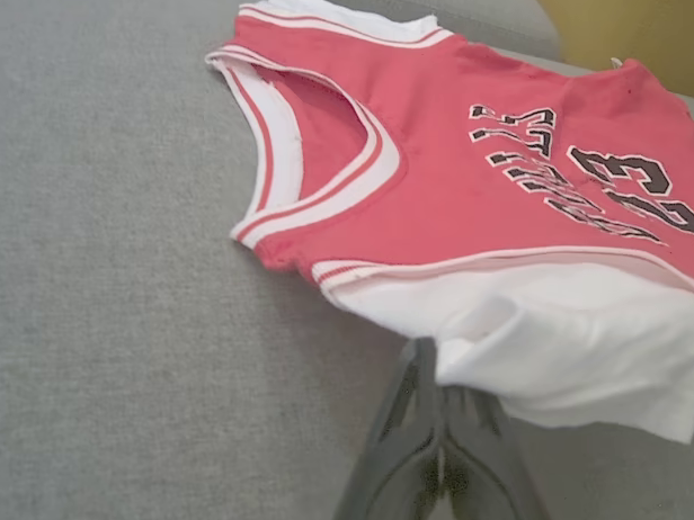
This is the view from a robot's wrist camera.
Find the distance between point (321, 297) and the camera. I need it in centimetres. That's 22.7 centimetres.
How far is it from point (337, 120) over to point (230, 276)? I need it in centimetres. I get 12.4 centimetres.
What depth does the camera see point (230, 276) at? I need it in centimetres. Roughly 22.3 centimetres from the viewpoint.
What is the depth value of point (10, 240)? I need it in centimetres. 21.3 centimetres or so.
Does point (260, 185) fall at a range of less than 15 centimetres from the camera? no
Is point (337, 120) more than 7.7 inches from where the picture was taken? yes
